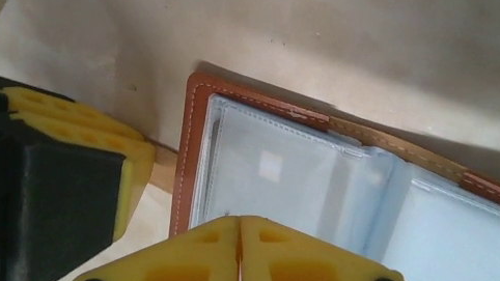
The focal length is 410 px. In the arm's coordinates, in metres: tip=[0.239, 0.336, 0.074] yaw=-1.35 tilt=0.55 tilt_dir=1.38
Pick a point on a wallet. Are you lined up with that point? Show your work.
Wallet: pixel (479, 247)
Spot straight below the gripper: (316, 152)
Offset right in the image ≈ 0.051 m
Offset up in the image ≈ -0.019 m
Image right, in the arm's axes = (cos(yaw), sin(yaw)) = (cos(-1.35), sin(-1.35)) = (0.219, -0.976)
Image up, in the arm's axes = (-sin(yaw), cos(yaw)) = (0.976, 0.219)
Move = offset right * image right + offset up * image up = 0.051 * (0.219, -0.976) + (-0.019) * (0.976, 0.219) = (-0.007, -0.054) m
Goal = tip + move = (0.239, 0.336) + (-0.007, -0.054) = (0.232, 0.282) m
Length of the move = sqrt((-0.007)^2 + (-0.054)^2) = 0.054 m
Lined up (within 0.02 m)? 0.054 >= 0.02, so no
